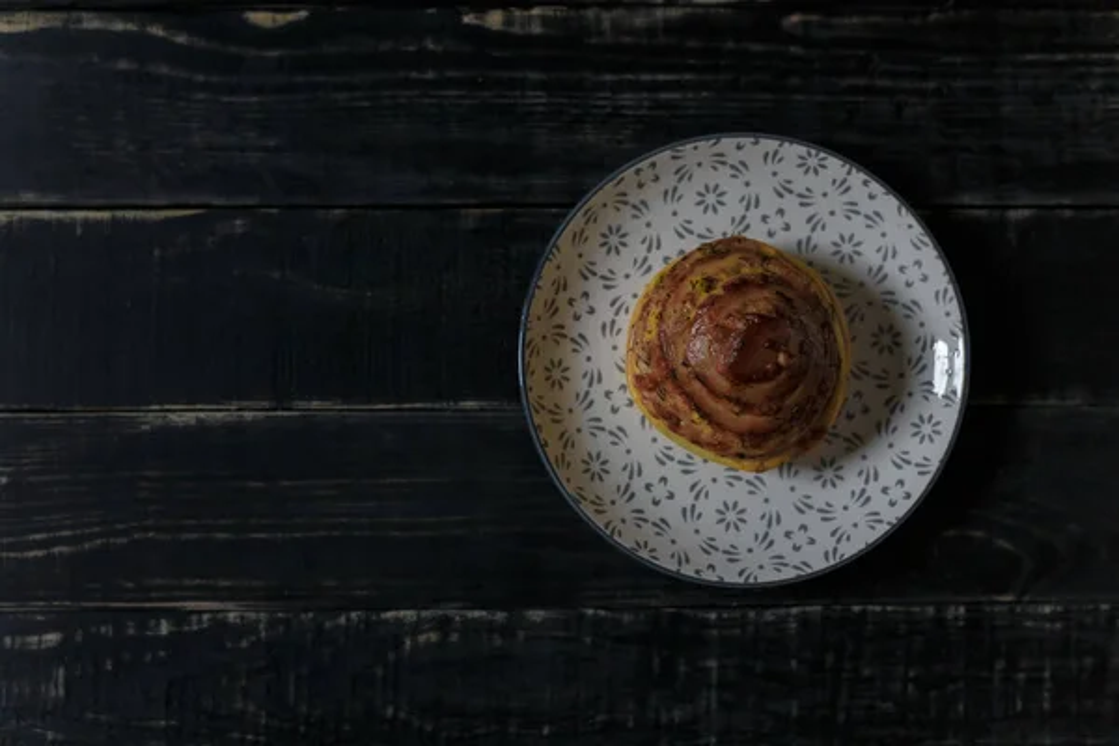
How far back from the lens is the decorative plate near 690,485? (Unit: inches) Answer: 28 in
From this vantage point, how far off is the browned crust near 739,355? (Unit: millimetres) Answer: 681 mm
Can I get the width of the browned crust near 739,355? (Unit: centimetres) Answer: 9 cm
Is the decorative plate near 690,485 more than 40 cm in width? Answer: no
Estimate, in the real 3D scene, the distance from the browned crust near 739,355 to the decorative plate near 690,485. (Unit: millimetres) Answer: 70 mm
